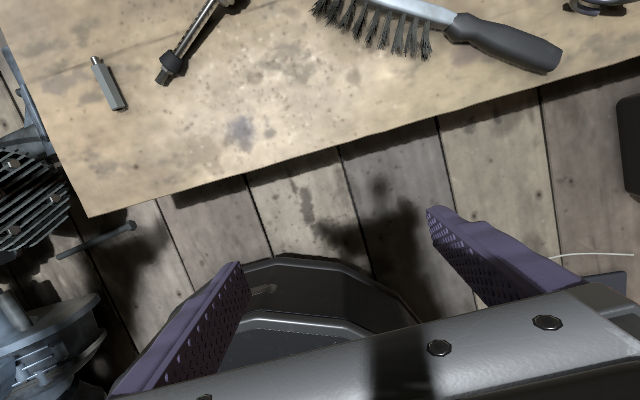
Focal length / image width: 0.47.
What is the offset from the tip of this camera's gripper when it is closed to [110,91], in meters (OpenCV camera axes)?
(-0.231, -0.147, 0.150)

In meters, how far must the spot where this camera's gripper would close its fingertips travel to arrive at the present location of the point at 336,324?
0.249

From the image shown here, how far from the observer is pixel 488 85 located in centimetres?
33.4

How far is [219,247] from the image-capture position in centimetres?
64.2

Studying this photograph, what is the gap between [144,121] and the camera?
1.155 ft

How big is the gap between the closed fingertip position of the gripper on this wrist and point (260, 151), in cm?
20.9

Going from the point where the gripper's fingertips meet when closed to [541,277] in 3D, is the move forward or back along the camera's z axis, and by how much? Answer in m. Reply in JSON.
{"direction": "back", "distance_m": 0.094}

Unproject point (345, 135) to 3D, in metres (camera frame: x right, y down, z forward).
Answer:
(0.029, -0.072, 0.350)

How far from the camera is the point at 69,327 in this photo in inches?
23.10

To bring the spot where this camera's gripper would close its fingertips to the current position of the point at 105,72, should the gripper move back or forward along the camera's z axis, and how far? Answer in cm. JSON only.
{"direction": "forward", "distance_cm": 14.9}

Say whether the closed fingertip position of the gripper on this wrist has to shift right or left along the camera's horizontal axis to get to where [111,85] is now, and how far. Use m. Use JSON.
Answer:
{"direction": "left", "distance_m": 0.232}

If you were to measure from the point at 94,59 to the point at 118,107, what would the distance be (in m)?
0.053

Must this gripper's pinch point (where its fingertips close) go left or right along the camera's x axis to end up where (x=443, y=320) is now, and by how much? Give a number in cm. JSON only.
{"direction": "right", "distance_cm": 1.8}

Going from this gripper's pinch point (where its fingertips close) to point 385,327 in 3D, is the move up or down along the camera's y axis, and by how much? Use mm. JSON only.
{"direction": "down", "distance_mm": 150}

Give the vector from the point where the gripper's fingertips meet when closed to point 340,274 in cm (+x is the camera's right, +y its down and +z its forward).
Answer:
(2.6, 9.7, 35.6)

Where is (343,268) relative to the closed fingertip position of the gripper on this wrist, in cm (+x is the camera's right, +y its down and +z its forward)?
(3.3, 9.0, 37.4)

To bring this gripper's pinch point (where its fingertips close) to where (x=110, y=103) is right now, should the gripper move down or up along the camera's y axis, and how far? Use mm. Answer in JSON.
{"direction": "up", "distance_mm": 135}

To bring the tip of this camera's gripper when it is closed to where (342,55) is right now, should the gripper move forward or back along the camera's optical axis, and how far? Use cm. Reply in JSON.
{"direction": "forward", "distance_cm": 14.9}
